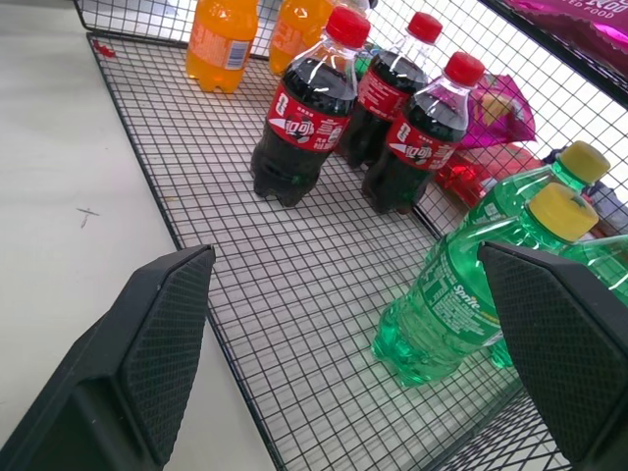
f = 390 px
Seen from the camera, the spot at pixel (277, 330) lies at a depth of 268 mm.
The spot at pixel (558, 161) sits 271 mm from the camera.
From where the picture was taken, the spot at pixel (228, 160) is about 368 mm away.
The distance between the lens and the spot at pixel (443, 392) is 289 mm.
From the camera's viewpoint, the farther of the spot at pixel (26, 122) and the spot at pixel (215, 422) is the spot at pixel (26, 122).
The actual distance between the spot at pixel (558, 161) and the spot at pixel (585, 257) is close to 70 mm.
